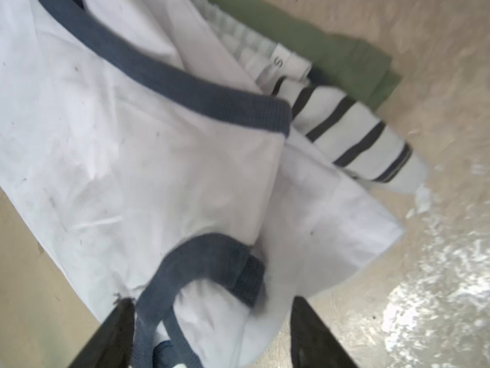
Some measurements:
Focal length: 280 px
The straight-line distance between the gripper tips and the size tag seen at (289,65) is 12.2 centimeters.
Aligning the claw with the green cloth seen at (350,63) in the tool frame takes 7.7 centimeters to the right and 6.1 centimeters up.
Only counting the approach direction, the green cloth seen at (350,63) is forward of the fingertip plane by 10.2 centimeters.
